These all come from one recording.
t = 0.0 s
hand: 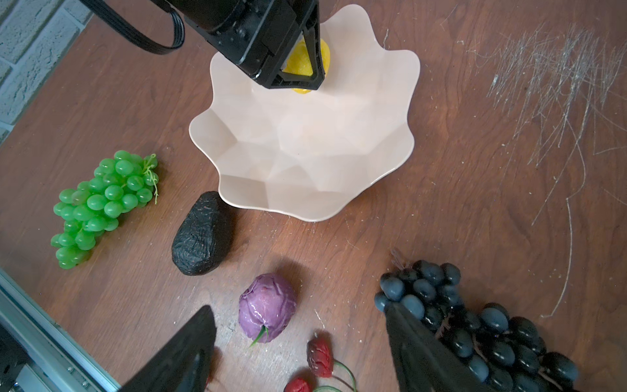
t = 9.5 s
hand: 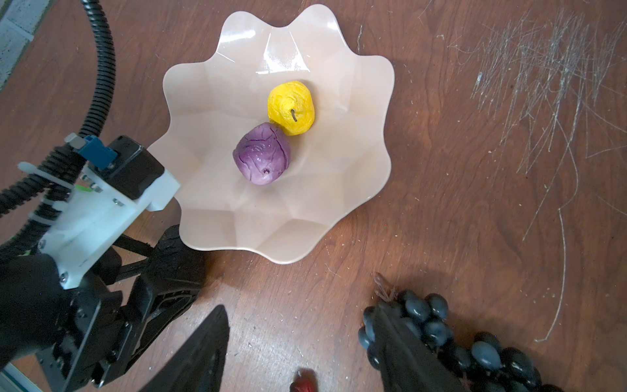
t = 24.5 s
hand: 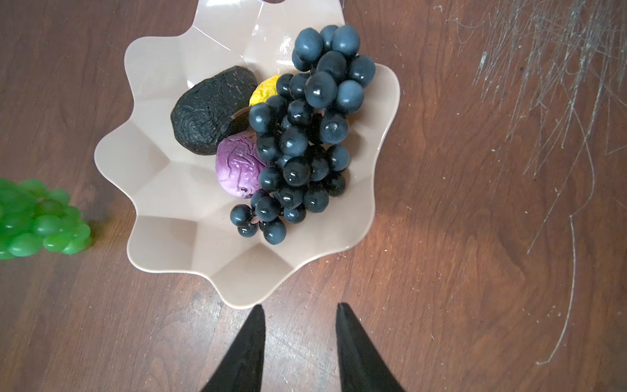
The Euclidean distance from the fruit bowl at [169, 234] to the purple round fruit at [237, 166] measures 9.2 centimetres.
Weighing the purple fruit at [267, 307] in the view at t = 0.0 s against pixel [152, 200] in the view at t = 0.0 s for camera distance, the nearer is the purple fruit at [267, 307] in the view at t = 0.0 s.
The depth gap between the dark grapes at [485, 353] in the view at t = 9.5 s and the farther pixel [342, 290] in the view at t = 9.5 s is 6.0 centimetres.
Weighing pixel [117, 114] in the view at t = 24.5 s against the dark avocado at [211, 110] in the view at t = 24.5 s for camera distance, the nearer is the dark avocado at [211, 110] in the view at t = 24.5 s.
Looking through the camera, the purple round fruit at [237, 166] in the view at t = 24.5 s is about 17.8 centimetres away.
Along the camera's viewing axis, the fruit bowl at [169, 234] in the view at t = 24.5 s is 20.2 centimetres out.
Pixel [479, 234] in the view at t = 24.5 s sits 19.2 centimetres from the camera.
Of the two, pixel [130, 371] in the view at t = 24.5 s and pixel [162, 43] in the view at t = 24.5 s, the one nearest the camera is pixel [162, 43] in the view at t = 24.5 s.
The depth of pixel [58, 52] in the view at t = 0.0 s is 50.5 centimetres.
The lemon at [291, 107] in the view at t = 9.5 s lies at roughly 22.2 centimetres from the camera.
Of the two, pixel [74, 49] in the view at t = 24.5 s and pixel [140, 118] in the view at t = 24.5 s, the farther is pixel [74, 49] in the view at t = 24.5 s.
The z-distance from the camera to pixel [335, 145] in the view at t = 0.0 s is 28.1 centimetres.
